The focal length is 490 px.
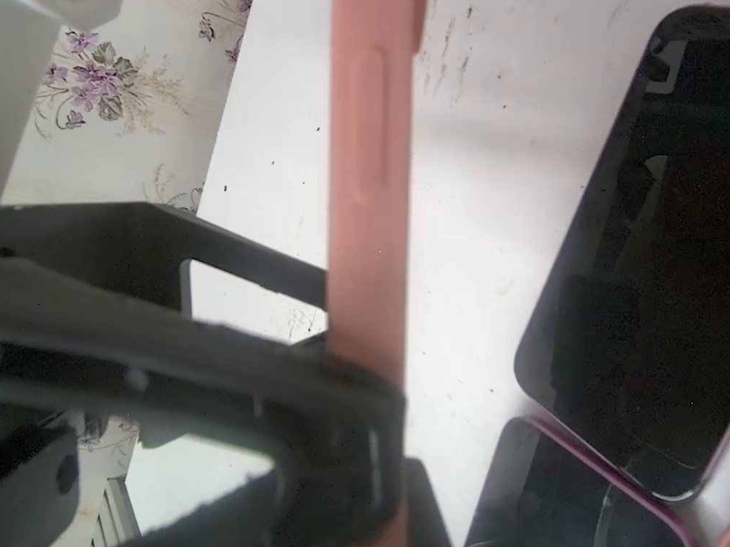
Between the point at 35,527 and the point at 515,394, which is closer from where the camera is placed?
the point at 35,527

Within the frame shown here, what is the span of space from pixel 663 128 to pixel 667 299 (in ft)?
0.183

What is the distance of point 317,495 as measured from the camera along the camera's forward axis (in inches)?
2.55

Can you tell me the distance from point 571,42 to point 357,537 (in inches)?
8.18

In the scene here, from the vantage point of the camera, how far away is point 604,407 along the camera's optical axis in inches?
7.09

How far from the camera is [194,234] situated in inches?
5.49

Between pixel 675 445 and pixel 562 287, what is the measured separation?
0.058m

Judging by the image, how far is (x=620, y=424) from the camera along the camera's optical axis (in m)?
0.176

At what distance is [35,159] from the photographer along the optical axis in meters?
0.449

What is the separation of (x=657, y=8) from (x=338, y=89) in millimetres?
183

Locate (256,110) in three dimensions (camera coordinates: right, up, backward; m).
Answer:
(-0.095, 0.137, -0.418)

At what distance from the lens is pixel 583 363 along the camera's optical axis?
18.6 centimetres

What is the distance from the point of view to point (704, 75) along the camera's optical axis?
15.9cm

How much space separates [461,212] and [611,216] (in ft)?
0.247

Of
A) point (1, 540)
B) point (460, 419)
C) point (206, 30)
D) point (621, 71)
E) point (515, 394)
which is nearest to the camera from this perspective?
point (1, 540)

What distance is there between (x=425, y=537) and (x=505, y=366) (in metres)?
0.156

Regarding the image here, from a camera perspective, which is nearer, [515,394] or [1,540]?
[1,540]

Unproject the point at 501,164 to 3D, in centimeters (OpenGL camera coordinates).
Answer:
(6.4, 4.9, -22.6)

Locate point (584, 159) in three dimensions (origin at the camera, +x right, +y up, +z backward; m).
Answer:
(0.090, 0.044, -0.196)

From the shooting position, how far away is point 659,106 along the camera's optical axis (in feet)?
0.554

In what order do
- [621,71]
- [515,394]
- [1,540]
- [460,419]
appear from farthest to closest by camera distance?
[460,419] > [515,394] > [621,71] > [1,540]

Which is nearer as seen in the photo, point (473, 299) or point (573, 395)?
point (573, 395)

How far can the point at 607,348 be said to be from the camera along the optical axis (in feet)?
0.592
